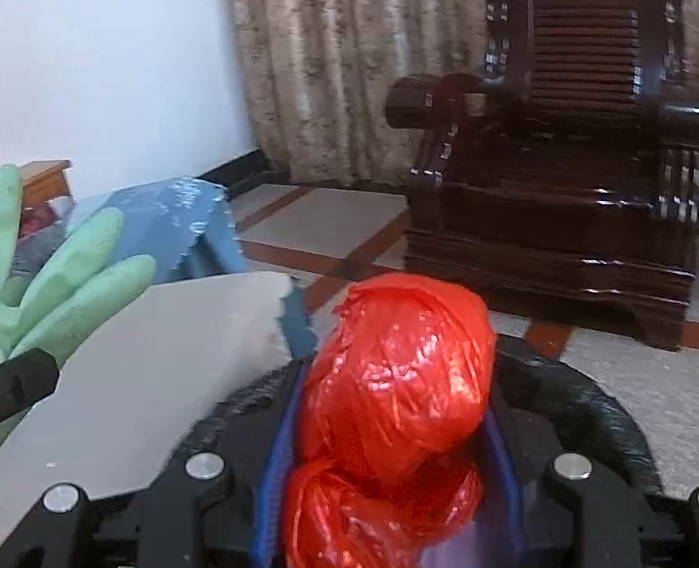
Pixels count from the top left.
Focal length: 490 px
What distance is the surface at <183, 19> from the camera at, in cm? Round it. about 216 cm
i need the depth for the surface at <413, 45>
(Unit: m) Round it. about 1.85 m
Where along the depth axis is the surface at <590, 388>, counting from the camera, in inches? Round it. about 12 in
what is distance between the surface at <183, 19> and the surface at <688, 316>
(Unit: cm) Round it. about 254 cm
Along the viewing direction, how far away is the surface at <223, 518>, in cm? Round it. about 7 cm
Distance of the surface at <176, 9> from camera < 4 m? yep
